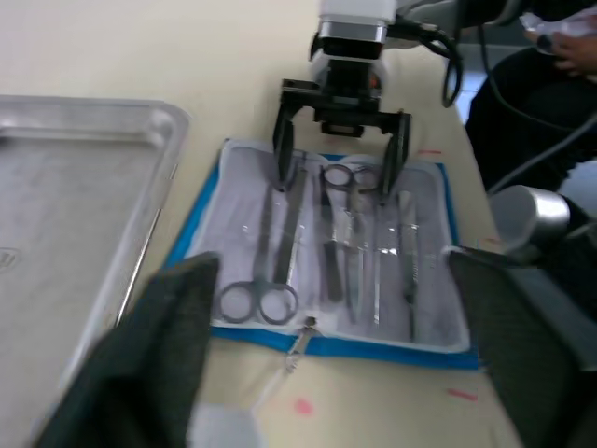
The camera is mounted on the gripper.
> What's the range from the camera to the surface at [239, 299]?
Relative to the camera, the surface at [239, 299] sits at a depth of 21.7 cm.
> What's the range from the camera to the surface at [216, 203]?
The z-distance from the camera to the surface at [216, 203] is 26.6 cm.
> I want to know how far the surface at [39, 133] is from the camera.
The camera sees the surface at [39, 133] at a depth of 32.6 cm.
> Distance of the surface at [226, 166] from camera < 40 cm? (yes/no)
Yes
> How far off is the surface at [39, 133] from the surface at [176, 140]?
The direct distance between the surface at [176, 140] and the surface at [39, 133] works out to 13.5 cm.
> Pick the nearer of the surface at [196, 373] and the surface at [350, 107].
Checking the surface at [196, 373] against the surface at [350, 107], the one with less depth is the surface at [196, 373].
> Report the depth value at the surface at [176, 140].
The depth of the surface at [176, 140] is 30.3 cm.
